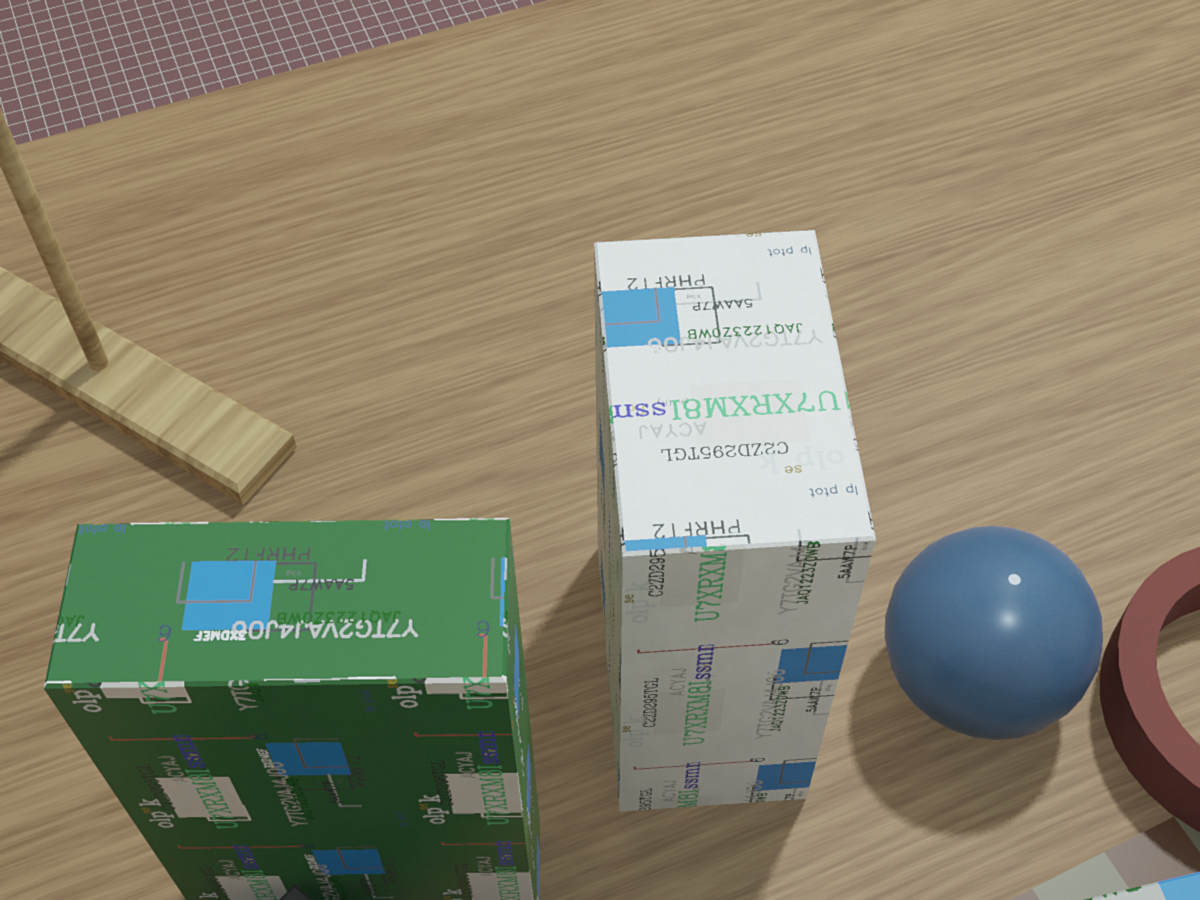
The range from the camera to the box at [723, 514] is 37cm.
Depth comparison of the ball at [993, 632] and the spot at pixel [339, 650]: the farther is the ball at [993, 632].
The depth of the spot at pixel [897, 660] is 49cm.
